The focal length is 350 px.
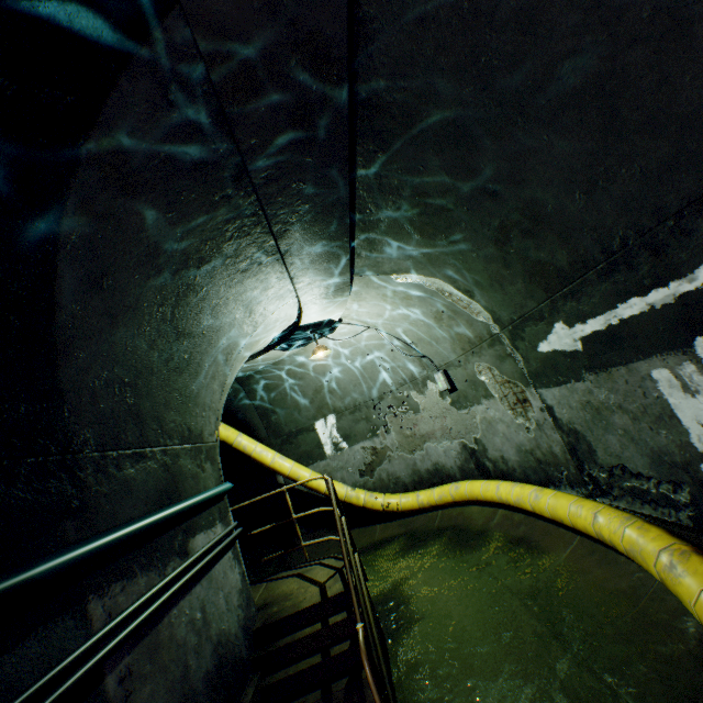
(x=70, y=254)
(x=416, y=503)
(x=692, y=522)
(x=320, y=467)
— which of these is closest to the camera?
(x=70, y=254)

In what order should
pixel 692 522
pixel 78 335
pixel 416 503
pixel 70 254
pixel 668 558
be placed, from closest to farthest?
pixel 70 254, pixel 78 335, pixel 668 558, pixel 692 522, pixel 416 503

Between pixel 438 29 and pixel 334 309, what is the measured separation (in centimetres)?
430

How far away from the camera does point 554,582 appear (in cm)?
423

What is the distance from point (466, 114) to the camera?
260cm

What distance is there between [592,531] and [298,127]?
5043mm

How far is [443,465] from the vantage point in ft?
26.2

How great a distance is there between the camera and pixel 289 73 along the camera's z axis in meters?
2.06

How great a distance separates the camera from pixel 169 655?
2.71 meters

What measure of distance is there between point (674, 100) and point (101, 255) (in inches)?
140

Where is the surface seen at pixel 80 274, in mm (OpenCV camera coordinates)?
(-1705, -488, 2213)

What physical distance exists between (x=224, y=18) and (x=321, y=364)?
7169mm

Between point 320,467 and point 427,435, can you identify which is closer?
point 427,435

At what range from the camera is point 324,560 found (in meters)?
5.54

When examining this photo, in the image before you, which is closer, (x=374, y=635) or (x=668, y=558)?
(x=668, y=558)

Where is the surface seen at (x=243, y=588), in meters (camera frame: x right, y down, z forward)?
(-1.33, 2.90, 4.30)

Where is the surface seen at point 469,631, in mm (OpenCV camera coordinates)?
(1417, 3355, 4219)

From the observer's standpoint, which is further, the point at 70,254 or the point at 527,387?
the point at 527,387

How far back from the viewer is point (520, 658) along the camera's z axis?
3.54m

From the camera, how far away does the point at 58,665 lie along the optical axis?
1.77m

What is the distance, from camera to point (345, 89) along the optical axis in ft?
7.54

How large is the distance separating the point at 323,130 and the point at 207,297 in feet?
6.53

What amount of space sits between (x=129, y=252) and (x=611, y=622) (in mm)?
5256
